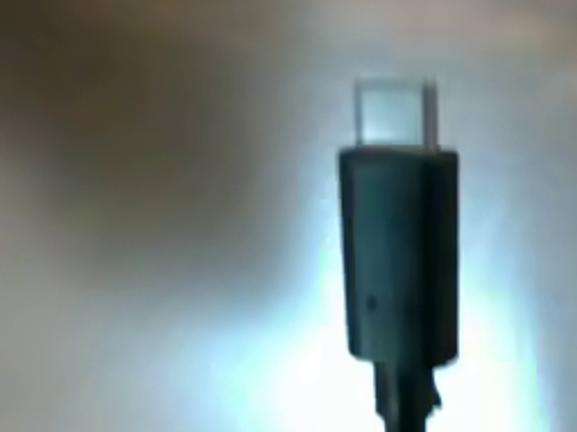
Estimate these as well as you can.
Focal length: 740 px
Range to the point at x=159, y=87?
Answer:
about 7.3 inches
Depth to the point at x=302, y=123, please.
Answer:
about 7.0 inches
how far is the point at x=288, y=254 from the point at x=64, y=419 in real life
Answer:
about 4.0 inches
